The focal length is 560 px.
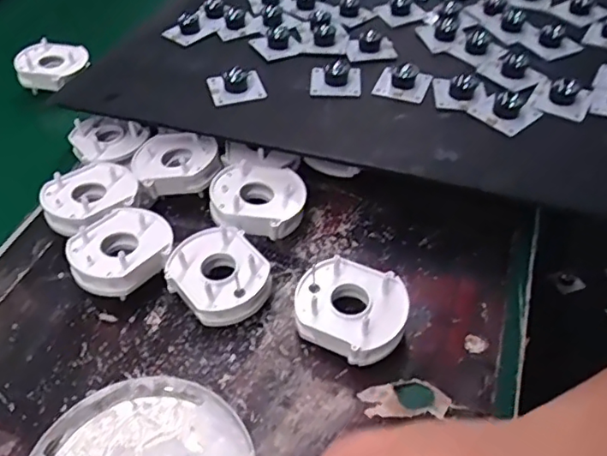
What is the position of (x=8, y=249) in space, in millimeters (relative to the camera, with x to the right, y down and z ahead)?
(-233, 17, 437)

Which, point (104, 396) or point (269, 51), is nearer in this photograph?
point (104, 396)

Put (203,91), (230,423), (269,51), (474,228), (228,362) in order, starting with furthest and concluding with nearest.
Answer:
(269,51) → (203,91) → (474,228) → (228,362) → (230,423)

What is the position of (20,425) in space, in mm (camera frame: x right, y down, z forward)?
(-170, 119, 333)

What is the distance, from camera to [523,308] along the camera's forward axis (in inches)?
15.21

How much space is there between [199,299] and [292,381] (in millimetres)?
79

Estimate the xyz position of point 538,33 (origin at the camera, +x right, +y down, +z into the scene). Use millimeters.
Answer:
(221, -184, 539)

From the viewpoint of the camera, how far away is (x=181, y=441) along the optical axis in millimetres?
326

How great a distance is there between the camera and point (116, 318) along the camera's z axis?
38.7 cm

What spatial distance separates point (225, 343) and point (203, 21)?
353mm

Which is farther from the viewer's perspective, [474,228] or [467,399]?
[474,228]

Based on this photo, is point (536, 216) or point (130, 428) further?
point (536, 216)

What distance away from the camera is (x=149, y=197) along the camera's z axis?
0.454 meters

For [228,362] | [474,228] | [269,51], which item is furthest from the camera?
[269,51]

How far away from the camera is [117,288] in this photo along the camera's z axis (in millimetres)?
374

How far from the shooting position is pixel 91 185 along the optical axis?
0.435 m

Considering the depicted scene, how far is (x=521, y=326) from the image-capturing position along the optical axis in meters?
0.378

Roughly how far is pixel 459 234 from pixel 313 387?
16.4 centimetres

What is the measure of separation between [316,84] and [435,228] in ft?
0.527

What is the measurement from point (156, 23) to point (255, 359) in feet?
1.275

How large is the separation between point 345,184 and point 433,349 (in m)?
0.157

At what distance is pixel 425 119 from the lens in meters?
0.457

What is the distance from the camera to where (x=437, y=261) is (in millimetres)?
416
